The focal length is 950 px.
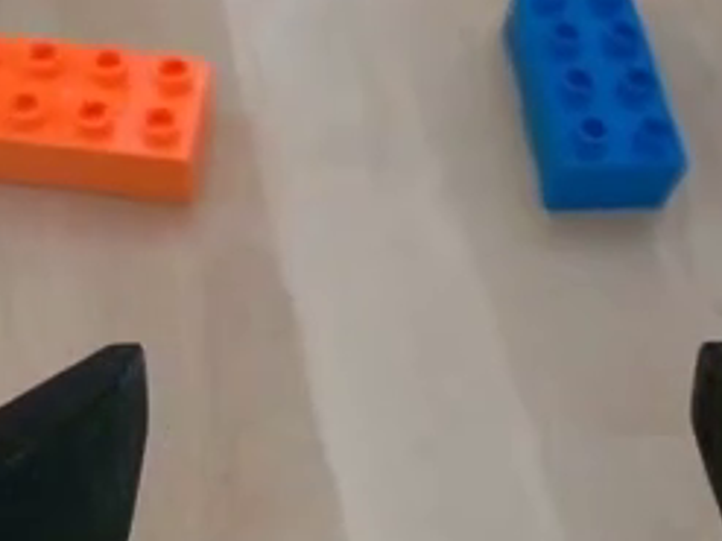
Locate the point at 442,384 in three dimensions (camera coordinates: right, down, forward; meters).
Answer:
(0.018, 0.025, 0.216)

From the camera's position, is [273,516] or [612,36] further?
[612,36]

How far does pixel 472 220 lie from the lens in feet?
0.785

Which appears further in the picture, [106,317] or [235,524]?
[106,317]

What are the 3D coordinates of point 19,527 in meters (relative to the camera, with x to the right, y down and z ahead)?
(-0.027, 0.020, 0.074)

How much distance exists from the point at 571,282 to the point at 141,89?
0.374ft

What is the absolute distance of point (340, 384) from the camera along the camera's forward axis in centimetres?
21.4

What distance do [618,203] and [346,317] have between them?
7.6 cm

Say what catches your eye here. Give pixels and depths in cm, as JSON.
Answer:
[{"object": "orange block", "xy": [65, 118], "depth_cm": 22.1}, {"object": "blue block", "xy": [597, 89], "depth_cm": 23.9}]

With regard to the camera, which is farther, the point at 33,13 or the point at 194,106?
the point at 33,13

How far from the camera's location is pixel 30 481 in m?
0.076

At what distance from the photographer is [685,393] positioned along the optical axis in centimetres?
22.1

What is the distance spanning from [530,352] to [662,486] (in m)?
0.040

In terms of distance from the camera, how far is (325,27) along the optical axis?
0.268 metres

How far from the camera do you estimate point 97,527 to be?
9.0 cm

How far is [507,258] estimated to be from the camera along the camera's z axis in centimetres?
23.5

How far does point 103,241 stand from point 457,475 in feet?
0.323

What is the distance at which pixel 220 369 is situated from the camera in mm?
213
